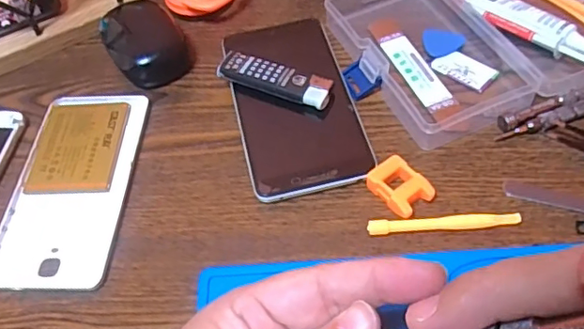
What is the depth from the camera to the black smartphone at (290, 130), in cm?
37.6
